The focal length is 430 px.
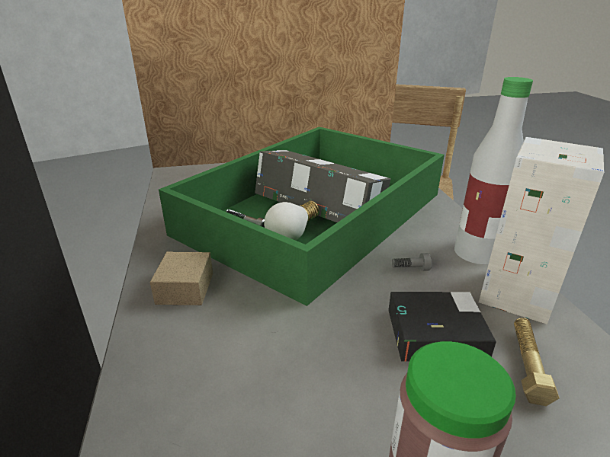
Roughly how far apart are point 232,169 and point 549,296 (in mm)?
470

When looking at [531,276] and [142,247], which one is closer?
[531,276]

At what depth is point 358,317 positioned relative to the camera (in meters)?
0.479

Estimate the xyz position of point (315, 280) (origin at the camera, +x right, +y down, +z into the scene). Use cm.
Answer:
(1.2, 6.0, 49.2)

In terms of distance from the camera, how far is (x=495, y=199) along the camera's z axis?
52.3cm

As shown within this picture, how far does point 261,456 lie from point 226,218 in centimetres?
27.4

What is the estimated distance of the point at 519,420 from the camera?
36.6cm

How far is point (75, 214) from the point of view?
259.9 centimetres

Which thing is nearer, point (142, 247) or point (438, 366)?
point (438, 366)

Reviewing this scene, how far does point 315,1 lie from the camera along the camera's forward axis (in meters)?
0.834

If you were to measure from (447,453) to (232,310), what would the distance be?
312 mm

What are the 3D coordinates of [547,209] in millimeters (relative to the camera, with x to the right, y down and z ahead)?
(236, -19, 417)

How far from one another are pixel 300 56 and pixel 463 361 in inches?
30.48

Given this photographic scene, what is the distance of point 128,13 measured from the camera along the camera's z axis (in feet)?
2.558

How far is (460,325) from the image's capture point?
42.7 cm

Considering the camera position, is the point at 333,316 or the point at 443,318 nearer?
the point at 443,318

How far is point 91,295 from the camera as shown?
192.4cm
